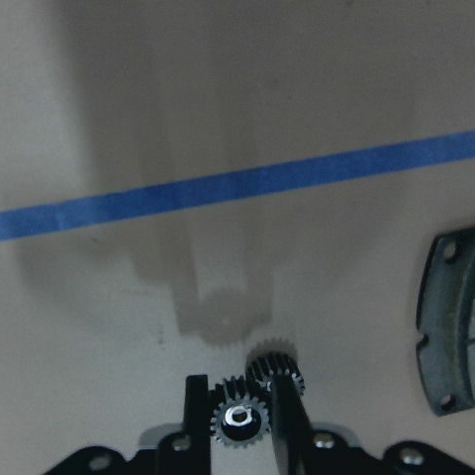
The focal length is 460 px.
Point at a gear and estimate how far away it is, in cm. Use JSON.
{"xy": [238, 423], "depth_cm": 16.8}
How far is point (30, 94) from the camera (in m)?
0.14
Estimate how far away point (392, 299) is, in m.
0.18
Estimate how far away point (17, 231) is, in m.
0.15
